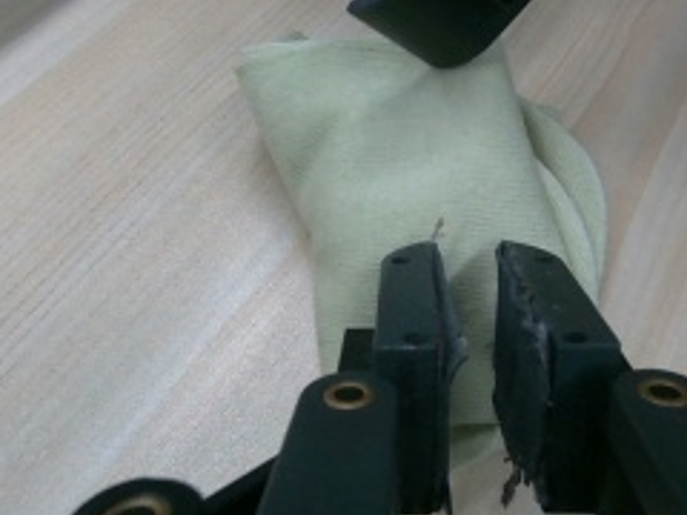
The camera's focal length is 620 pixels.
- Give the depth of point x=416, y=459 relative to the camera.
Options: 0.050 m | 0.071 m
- 0.071 m
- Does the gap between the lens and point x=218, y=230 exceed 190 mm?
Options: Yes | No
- No
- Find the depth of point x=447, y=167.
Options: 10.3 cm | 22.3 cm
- 10.3 cm
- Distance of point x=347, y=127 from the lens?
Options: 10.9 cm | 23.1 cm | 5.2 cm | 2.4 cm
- 10.9 cm
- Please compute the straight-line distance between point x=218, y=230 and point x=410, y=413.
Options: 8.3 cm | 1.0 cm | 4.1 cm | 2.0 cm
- 8.3 cm
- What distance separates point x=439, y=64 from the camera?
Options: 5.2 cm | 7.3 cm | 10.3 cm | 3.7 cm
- 10.3 cm
